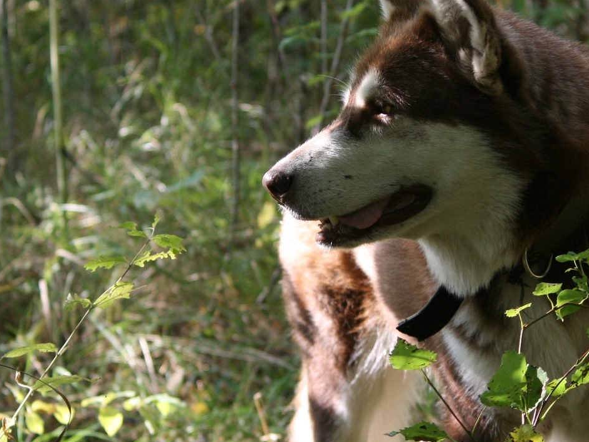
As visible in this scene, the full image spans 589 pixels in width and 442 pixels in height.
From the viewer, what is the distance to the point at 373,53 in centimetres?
268

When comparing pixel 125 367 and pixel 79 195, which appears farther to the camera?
pixel 79 195

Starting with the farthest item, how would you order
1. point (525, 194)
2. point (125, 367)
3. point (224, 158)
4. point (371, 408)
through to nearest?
point (224, 158) > point (125, 367) > point (371, 408) > point (525, 194)

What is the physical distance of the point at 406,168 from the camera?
2.39 metres

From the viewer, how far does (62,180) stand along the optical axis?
5000 mm

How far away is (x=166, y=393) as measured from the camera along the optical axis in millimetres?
4284

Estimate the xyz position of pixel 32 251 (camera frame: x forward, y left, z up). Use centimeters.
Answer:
(519, 134, -16)

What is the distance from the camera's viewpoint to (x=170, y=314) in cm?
476

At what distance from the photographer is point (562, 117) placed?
2.35m

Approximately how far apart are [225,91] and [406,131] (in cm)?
395

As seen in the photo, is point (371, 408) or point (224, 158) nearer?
point (371, 408)

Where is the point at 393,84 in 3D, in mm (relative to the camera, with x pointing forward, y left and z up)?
(2461, -251, 347)

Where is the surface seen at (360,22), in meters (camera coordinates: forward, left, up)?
(6.13, -0.42, 1.25)

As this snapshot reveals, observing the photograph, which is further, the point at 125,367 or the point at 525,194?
the point at 125,367

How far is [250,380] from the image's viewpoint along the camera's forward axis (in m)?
4.45

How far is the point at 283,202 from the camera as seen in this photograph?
8.13ft

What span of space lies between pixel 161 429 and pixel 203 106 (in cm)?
229

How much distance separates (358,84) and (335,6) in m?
3.60

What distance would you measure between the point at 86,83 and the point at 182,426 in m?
3.74

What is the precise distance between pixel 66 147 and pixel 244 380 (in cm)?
213

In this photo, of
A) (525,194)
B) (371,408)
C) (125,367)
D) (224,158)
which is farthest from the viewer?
(224,158)

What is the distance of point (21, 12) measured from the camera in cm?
732

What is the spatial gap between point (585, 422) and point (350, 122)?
100 cm
